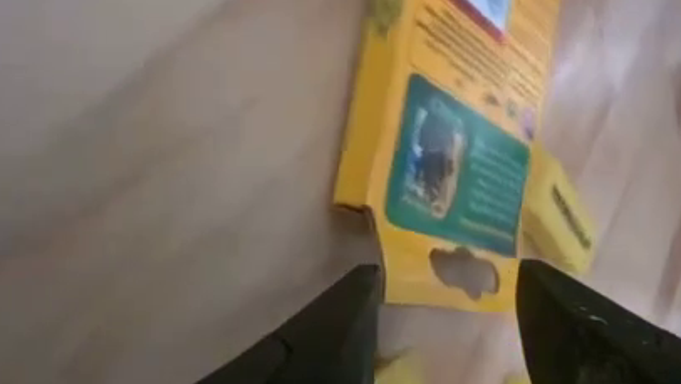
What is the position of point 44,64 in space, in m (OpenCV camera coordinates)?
(-0.037, -0.016, 0.073)

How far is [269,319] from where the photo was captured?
0.101 m

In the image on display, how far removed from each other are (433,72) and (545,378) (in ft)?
0.207

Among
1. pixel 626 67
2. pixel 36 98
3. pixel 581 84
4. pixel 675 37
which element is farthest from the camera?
pixel 675 37

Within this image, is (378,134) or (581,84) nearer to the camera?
(378,134)

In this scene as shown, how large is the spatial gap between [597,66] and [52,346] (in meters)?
0.192

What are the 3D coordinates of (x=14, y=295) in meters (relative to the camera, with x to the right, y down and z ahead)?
(-0.041, 0.013, 0.074)

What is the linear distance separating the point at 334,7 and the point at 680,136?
0.865ft

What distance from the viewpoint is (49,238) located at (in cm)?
7.6

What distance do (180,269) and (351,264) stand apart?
3.8 centimetres

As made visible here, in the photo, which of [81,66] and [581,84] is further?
[581,84]

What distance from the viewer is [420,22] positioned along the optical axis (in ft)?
0.357

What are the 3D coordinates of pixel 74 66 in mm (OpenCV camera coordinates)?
(-35, -17, 76)

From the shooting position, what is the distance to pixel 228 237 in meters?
0.094

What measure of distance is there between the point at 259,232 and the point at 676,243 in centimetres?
29.2

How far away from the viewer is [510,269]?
0.142 meters

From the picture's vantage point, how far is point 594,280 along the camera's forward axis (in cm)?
21.0

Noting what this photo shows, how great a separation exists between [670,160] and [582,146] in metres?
0.120

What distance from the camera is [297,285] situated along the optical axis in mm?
105

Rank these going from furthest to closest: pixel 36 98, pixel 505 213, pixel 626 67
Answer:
pixel 626 67 > pixel 505 213 > pixel 36 98

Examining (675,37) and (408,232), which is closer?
(408,232)

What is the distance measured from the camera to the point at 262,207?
3.86 inches

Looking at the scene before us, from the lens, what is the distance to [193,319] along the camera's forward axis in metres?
0.091
